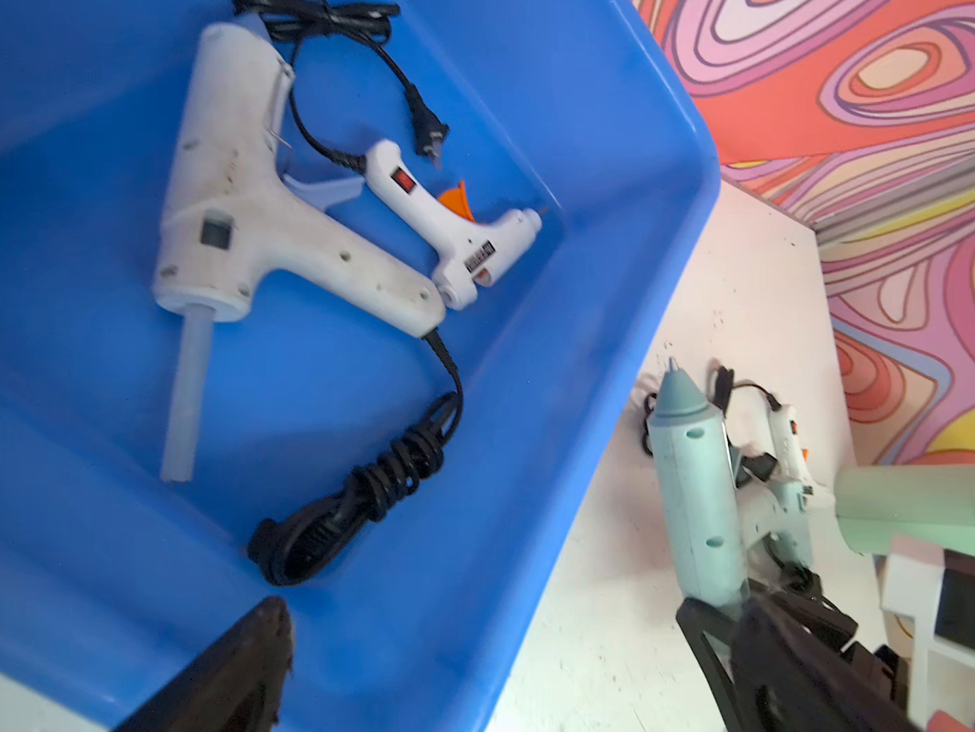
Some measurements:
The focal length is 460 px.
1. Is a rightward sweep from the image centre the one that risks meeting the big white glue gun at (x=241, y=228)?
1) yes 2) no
2
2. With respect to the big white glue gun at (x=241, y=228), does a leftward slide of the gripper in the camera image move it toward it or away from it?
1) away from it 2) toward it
2
